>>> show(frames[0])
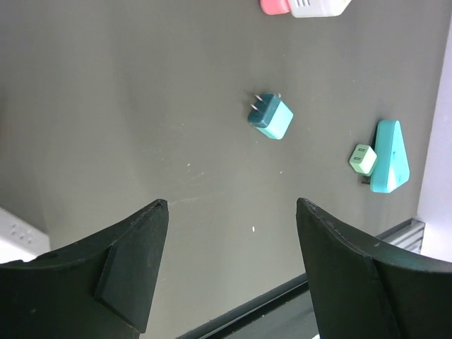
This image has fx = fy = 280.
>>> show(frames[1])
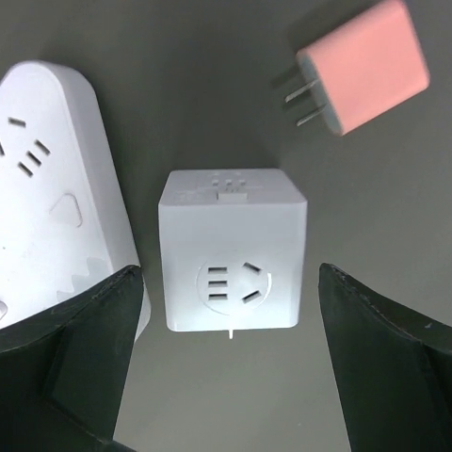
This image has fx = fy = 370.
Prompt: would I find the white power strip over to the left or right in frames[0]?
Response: Left

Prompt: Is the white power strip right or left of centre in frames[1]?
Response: Left

